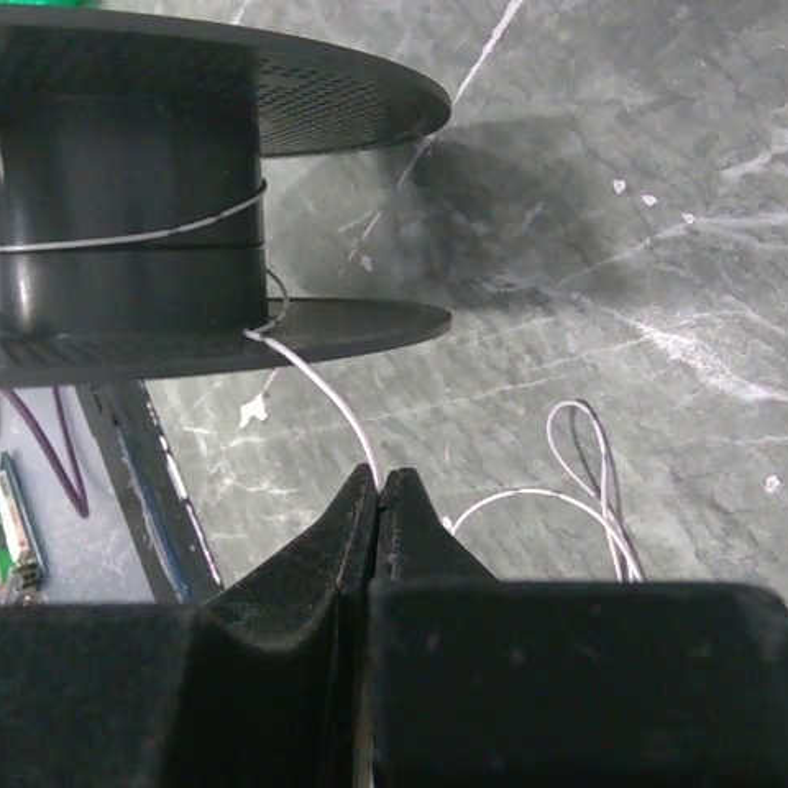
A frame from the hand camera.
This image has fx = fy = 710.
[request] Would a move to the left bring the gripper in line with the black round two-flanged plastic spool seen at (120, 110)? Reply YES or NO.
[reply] YES
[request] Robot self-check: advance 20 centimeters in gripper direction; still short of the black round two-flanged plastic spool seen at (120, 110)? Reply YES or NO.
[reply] NO
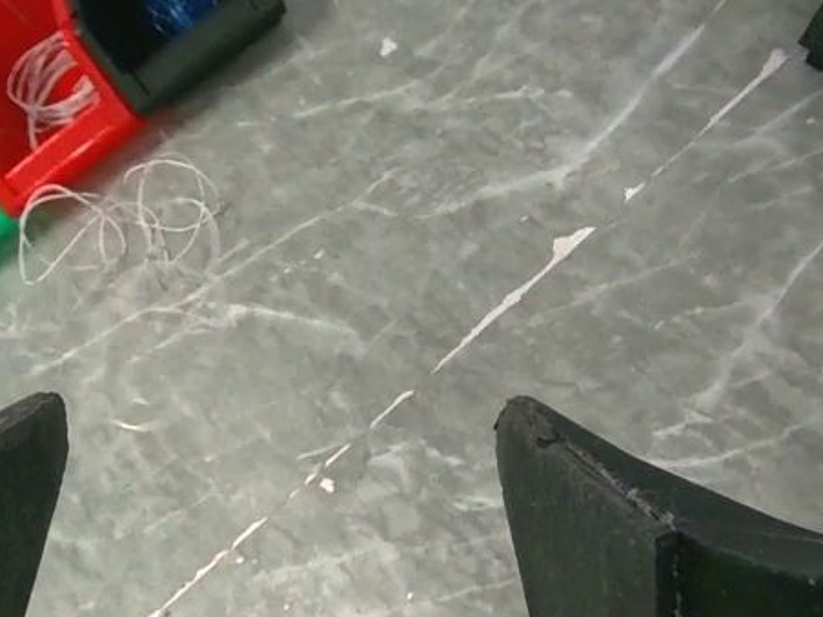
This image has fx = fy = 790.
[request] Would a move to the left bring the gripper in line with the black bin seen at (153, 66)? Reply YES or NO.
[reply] YES
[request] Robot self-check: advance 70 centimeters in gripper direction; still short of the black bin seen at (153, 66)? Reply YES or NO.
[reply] NO
